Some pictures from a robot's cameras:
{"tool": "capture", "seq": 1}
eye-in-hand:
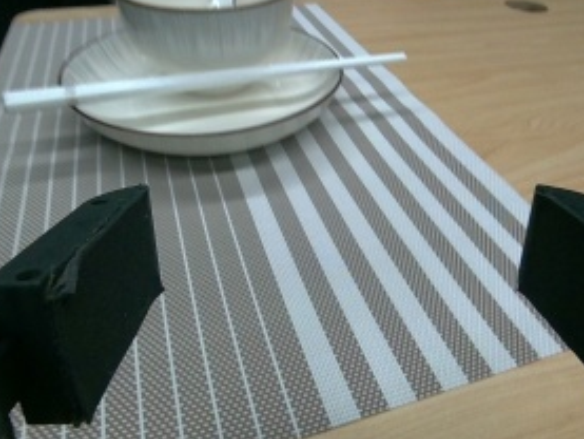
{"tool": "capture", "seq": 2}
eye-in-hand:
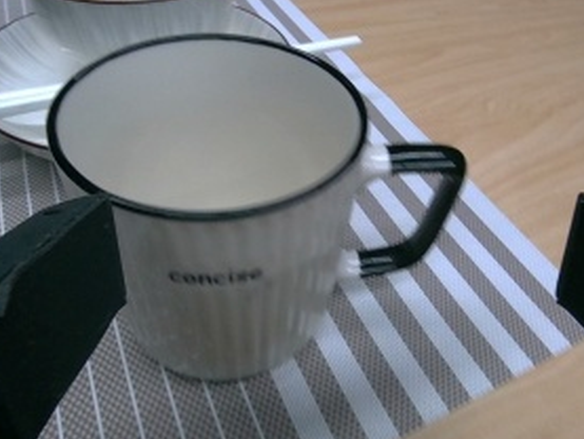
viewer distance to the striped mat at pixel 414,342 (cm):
19.3
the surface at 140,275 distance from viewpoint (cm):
13.5
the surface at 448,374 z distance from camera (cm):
18.4
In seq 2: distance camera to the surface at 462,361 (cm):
18.8
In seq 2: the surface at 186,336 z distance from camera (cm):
15.4
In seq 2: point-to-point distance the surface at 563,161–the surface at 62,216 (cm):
29.4
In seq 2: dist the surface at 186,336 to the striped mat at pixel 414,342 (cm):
9.7
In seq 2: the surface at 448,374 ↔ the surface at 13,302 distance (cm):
16.7
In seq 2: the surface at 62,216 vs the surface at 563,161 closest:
surface at 62,216
